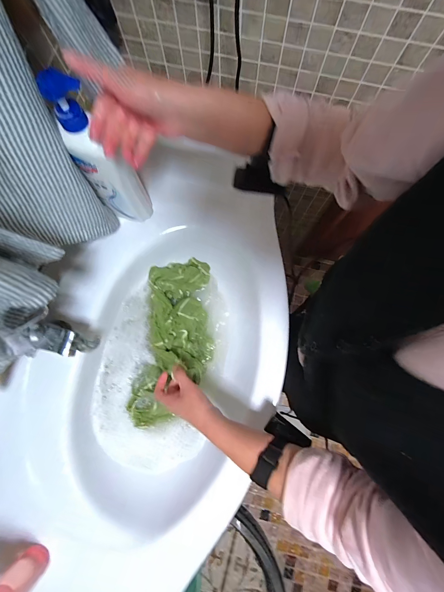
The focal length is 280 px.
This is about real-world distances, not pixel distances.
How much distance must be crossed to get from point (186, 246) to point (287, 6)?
0.444 meters

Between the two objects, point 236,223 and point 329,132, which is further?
point 236,223

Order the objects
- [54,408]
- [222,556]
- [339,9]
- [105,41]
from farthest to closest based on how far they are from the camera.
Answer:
[222,556]
[54,408]
[339,9]
[105,41]

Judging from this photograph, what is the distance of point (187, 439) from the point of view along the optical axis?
58.0cm

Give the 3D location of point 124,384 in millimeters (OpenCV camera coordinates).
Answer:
(-215, 196, 612)

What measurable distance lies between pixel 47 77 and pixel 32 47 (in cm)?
25.0

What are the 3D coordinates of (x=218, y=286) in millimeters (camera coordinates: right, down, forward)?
(-8, -22, 642)

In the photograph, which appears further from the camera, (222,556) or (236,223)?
(222,556)

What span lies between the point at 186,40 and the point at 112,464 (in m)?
0.870

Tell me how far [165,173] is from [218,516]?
2.172 feet

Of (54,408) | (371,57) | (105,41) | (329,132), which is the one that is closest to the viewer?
(329,132)

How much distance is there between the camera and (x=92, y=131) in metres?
0.332

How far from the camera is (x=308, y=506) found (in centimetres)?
32.5

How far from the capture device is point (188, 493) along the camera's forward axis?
0.529 meters

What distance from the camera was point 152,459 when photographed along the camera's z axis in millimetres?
578

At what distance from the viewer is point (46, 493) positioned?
51.9 cm

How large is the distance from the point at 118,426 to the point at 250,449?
1.108 feet

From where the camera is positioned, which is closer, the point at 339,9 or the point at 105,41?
the point at 105,41

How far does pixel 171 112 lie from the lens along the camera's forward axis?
301mm

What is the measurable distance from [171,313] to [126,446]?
295 mm

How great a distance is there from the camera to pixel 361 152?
307 mm

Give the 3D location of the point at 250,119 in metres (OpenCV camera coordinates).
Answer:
(0.032, -0.196, 0.309)

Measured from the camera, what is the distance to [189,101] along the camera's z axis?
0.295 m
